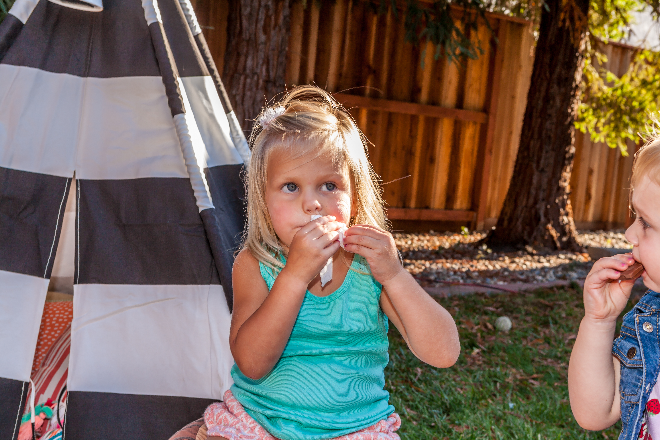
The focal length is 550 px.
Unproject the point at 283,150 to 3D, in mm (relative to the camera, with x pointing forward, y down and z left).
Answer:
(1461, -185, 123)

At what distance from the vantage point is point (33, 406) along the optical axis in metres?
1.97

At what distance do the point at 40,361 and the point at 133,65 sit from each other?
4.39ft

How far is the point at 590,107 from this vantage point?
6.46 metres

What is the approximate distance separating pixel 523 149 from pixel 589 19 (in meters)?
1.49

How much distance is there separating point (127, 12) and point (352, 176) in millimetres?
1162

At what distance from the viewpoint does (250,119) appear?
3244mm

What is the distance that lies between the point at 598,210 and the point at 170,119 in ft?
26.2

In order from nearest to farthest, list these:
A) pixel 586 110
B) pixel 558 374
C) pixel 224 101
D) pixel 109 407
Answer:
1. pixel 109 407
2. pixel 224 101
3. pixel 558 374
4. pixel 586 110

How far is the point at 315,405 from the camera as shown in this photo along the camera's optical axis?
1383 millimetres

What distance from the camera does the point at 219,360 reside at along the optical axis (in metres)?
1.83

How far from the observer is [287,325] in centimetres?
131

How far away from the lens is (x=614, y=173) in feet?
27.7

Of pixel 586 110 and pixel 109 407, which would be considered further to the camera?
pixel 586 110

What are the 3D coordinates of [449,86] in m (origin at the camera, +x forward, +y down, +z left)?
(6.79, -1.65, -1.47)

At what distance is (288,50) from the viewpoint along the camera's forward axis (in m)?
4.93

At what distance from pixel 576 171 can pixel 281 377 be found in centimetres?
762

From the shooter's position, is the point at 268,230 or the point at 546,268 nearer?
the point at 268,230

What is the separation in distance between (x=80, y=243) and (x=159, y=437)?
0.71 meters

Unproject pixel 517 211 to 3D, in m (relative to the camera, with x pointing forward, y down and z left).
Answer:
(5.92, -0.10, -2.02)

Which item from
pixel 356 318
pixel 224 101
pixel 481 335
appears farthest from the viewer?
pixel 481 335

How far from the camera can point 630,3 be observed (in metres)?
6.50

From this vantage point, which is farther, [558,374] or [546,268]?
[546,268]
